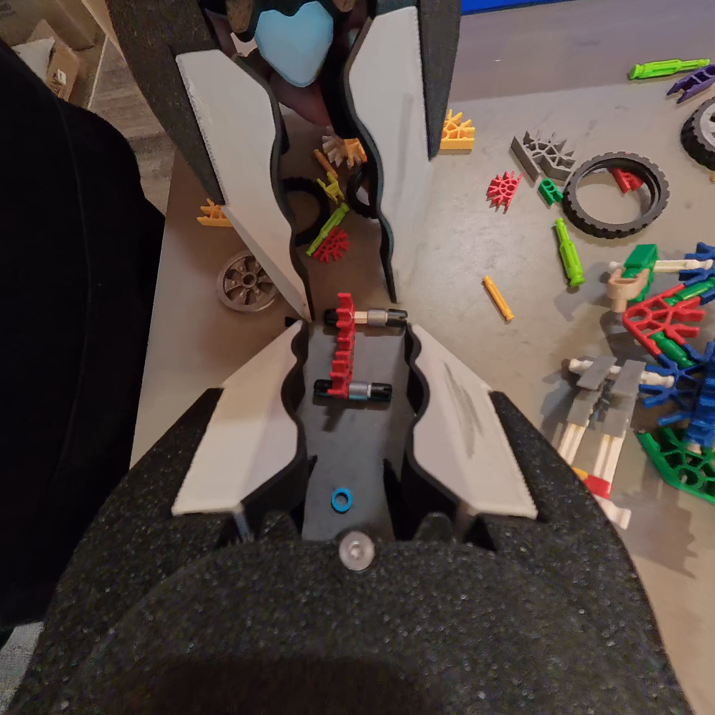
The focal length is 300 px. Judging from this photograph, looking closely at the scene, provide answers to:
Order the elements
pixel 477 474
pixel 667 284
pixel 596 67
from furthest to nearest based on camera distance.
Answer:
pixel 596 67 > pixel 667 284 > pixel 477 474

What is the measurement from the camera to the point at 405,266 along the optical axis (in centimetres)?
14.1

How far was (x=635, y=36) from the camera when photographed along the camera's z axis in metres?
0.182

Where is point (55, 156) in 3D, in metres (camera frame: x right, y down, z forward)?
(-0.141, -0.094, 0.142)

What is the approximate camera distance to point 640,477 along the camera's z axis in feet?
0.420

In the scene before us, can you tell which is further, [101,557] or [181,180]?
[181,180]

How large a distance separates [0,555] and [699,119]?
0.373 m

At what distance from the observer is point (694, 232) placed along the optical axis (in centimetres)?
15.0

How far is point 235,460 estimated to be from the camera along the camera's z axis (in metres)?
0.071

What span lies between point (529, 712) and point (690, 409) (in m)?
0.123

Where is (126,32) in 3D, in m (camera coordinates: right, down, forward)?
(-0.065, -0.091, 0.085)

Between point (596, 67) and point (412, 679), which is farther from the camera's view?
point (596, 67)

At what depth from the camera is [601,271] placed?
0.152m

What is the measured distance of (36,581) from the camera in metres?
0.130

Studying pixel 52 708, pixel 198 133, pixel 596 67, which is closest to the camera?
pixel 52 708

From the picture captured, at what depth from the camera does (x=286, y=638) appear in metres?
0.042

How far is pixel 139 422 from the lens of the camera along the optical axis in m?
0.166

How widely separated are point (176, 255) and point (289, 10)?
5.49 inches

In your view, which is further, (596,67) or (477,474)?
(596,67)

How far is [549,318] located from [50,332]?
0.741 feet

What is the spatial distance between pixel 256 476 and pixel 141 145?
83.57 inches

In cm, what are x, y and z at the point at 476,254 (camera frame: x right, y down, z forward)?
(6.4, -5.5, 16.3)

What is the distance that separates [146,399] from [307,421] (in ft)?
0.307
